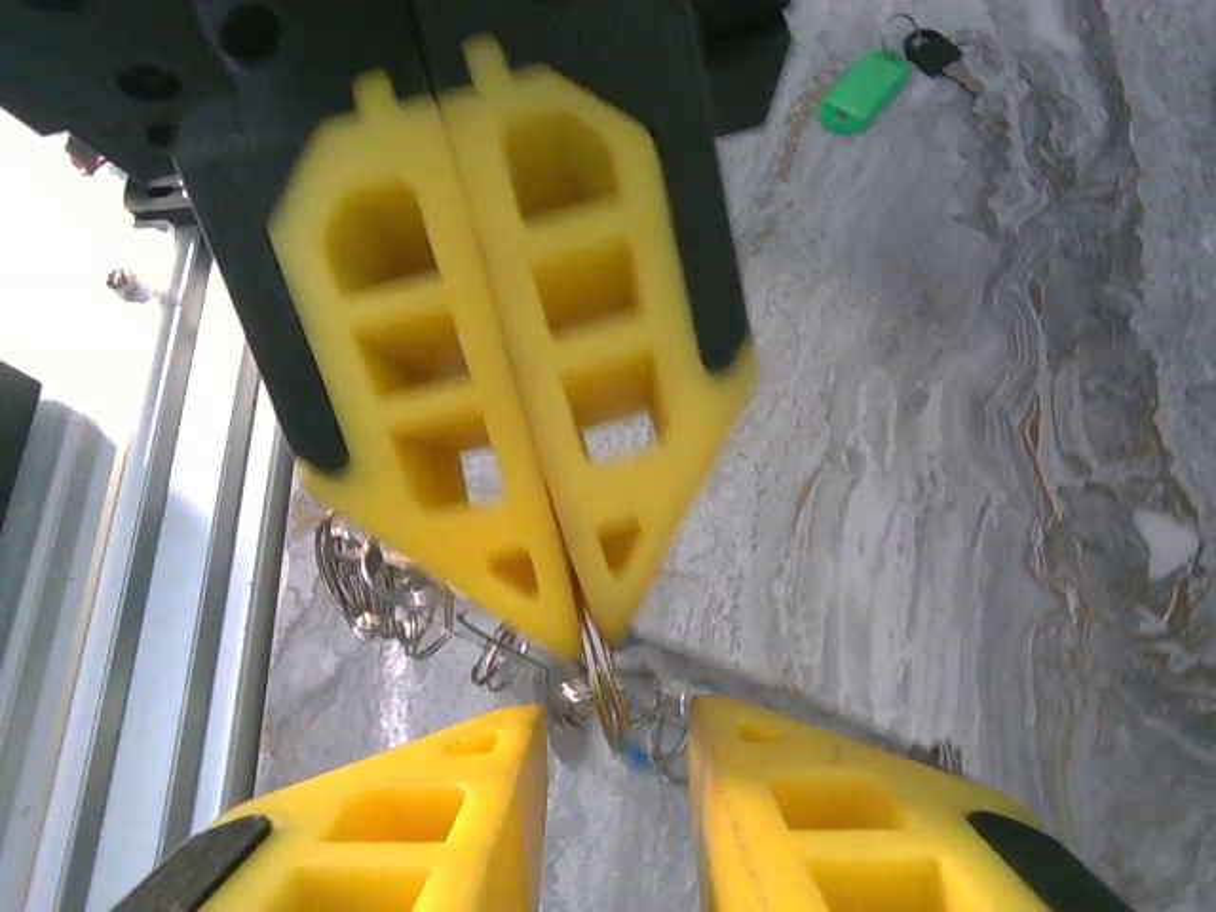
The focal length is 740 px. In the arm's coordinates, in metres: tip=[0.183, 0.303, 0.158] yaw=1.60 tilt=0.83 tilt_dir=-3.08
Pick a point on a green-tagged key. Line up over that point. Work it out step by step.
Green-tagged key: pixel (867, 86)
Going straight down, the gripper lands at: (639, 752)
Gap right in the picture ≈ 0.103 m
Gap up in the picture ≈ 0.252 m
Picture right, in the arm's axes = (cos(yaw), sin(yaw)) = (cos(1.60), sin(1.60)) = (-0.029, 1.000)
Picture up, in the arm's axes = (-sin(yaw), cos(yaw)) = (-1.000, -0.029)
Move = gap right × picture right + gap up × picture up = 0.103 × (-0.029, 1.000) + 0.252 × (-1.000, -0.029) = (-0.255, 0.096) m
Target = tip + move = (0.183, 0.303) + (-0.255, 0.096) = (-0.072, 0.399) m
Distance to move = √((-0.255)² + 0.096²) = 0.272 m
Lined up before the move (within 0.02 m)? 0.272 ≥ 0.02, so no
